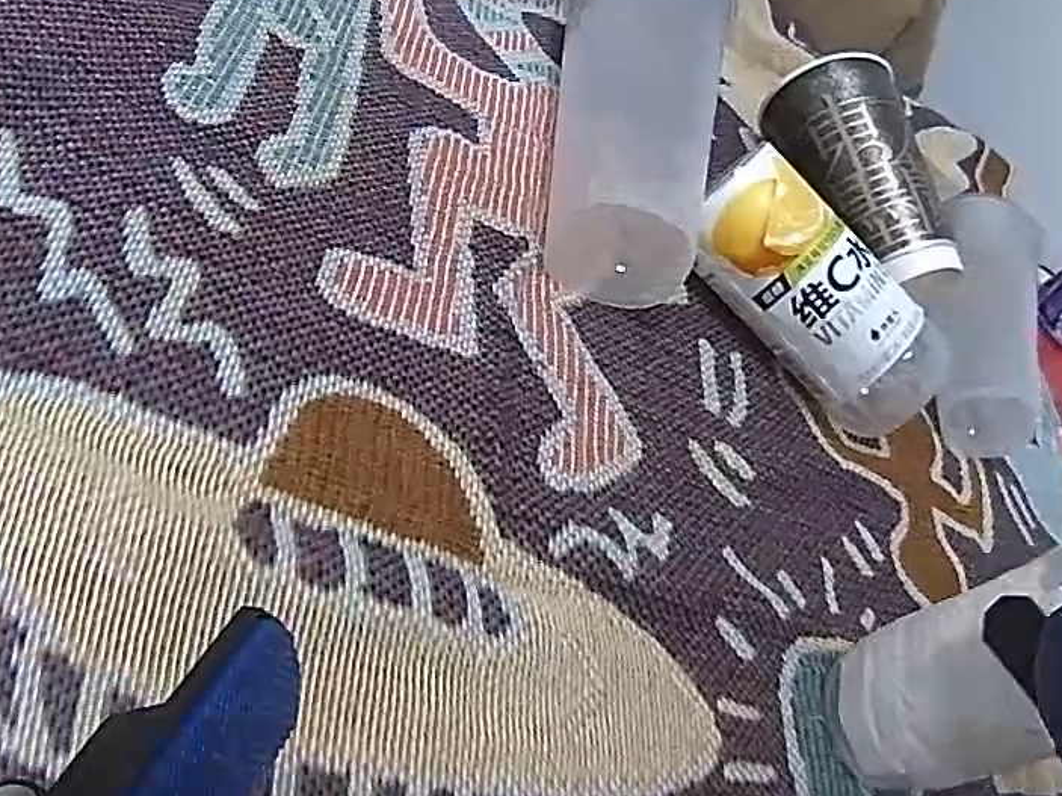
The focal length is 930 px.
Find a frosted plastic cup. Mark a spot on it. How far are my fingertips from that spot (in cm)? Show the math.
Where the fingertips would meet: pixel (662, 596), depth ≈ 13.1 cm
Frosted plastic cup: pixel (650, 2), depth ≈ 39.5 cm
Forward = object depth − fingertip depth = 39.5 − 13.1 = 26.4 cm
Right of the fingertips ≈ -0.6 cm
Down from the fingertips ≈ -19.2 cm
Straight-line distance = √(forward² + right² + down²) = √(26.4² + (-0.6)² + (-19.2)²) = 32.6 cm
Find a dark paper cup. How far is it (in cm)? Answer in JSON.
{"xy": [834, 118], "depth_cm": 49.5}
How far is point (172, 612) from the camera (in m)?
0.186
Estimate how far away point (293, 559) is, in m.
0.213
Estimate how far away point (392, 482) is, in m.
0.250
